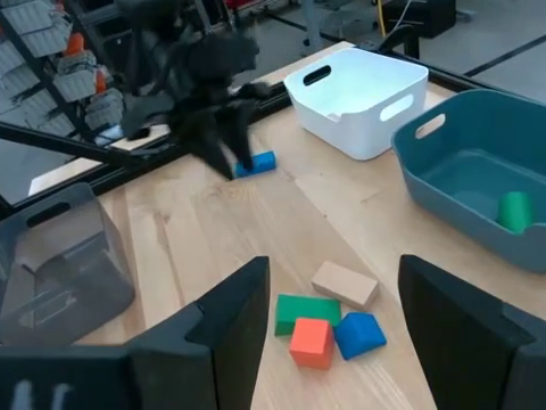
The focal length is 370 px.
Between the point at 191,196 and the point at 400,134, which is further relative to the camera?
the point at 191,196

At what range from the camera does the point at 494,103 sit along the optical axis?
1.279ft

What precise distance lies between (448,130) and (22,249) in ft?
1.897

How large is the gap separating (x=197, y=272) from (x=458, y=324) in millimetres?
394

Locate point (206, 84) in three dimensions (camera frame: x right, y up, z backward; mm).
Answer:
(-69, 125, -389)

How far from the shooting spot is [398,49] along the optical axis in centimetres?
70.5

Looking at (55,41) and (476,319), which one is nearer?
(476,319)

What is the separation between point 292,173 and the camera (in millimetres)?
524

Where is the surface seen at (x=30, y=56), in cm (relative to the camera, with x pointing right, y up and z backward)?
(-144.9, 88.8, -228.9)

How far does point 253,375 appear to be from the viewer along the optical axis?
0.084 meters

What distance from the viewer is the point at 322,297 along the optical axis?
14.21 inches

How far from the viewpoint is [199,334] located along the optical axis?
6.2cm

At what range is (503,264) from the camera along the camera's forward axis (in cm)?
32.4

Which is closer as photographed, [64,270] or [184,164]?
[64,270]

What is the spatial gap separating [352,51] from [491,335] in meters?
0.594

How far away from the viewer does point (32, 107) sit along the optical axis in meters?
2.422

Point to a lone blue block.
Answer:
(258, 163)

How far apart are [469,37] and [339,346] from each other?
287.8cm
